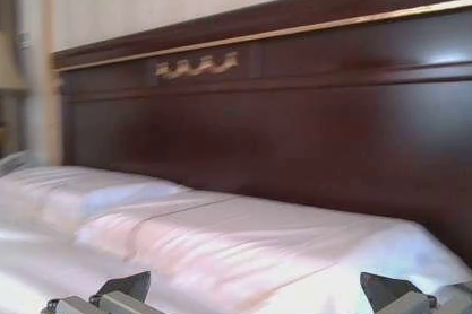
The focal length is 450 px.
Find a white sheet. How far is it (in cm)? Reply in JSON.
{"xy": [259, 258], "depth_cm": 69.9}
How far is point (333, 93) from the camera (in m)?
1.061
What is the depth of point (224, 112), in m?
1.320
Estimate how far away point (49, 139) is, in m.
2.239
